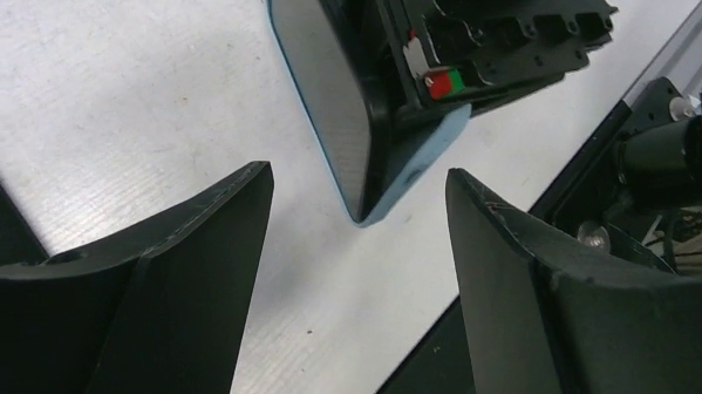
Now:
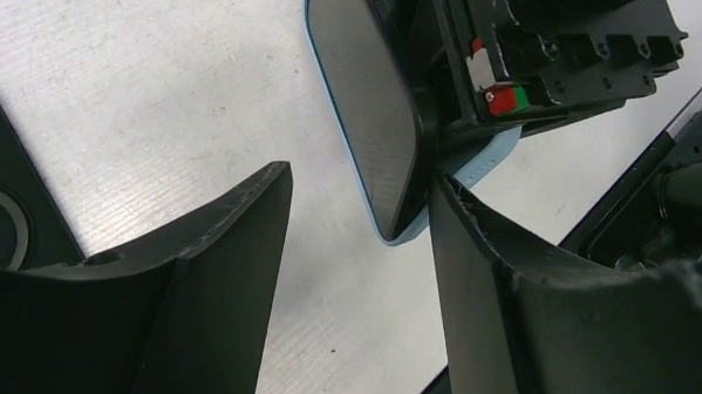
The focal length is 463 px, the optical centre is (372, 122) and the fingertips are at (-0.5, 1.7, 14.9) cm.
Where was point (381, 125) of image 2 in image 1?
[341, 111]
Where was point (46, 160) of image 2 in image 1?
[1, 161]
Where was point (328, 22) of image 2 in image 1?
[287, 13]
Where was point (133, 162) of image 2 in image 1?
[94, 158]
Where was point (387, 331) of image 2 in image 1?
[362, 308]
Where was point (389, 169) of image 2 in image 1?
[351, 154]
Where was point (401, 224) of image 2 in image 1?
[367, 206]
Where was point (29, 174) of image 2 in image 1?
out of view
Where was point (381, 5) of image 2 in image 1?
out of view
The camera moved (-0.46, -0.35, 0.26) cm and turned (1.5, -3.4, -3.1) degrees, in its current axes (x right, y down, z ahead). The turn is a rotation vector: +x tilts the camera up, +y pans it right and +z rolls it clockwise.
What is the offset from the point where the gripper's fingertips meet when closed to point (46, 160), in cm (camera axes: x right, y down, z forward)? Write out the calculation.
In image 1: (1, 161)
Lens distortion: small
With the camera's turn undone = (1, 161) rotated by (-1.5, 3.4, 3.1) degrees = (42, 153)
Shift in y = 153 - 160 = -7 px, too small to triangulate
Depth ≈ 22.4 cm
Right of the camera ≈ -16.0 cm
Down from the camera ≈ 1.8 cm
From the fingertips = (right, down, depth) - fingertips = (-16.0, 1.8, 22.4) - (-0.5, 1.7, 14.9) = (-15.5, 0.1, 7.5) cm
Between the fingers? no
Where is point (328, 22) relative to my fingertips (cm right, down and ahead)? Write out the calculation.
In image 1: (287, 13)
Lens distortion: small
With the camera's turn undone = (287, 13) rotated by (-1.5, 3.4, 3.1) degrees = (321, 23)
Shift in x = 321 - 328 = -7 px, too small to triangulate
Depth ≈ 21.6 cm
Right of the camera = (x - centre x) · depth / focal length = (328 - 372) · 21.6 / 463 = -2.1 cm
Down from the camera = (y - centre y) · depth / focal length = (22 - 122) · 21.6 / 463 = -4.7 cm
From the fingertips = (right, down, depth) - fingertips = (-2.1, -4.7, 21.6) - (-0.5, 1.7, 14.9) = (-1.6, -6.4, 6.7) cm
Between the fingers? no
